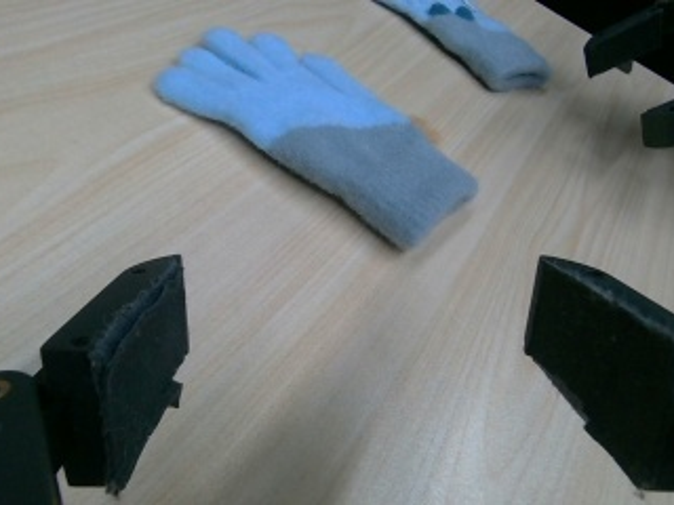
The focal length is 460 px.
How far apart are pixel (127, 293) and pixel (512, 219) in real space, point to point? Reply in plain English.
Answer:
~178 mm
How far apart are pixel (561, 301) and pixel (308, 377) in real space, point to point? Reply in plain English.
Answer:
~74 mm
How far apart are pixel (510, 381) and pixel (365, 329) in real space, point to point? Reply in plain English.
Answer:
~53 mm
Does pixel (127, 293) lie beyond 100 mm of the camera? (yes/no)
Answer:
no
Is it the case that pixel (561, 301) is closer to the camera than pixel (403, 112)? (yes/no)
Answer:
yes
